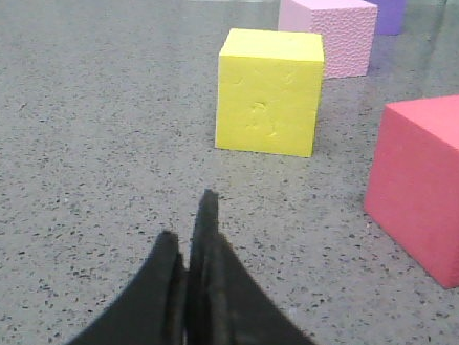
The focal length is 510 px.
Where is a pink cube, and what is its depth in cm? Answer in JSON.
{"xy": [449, 192], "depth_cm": 20.8}
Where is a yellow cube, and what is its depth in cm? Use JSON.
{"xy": [271, 70], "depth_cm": 29.6}
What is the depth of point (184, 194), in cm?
27.8
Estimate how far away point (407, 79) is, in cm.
45.0
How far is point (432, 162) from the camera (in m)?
0.215
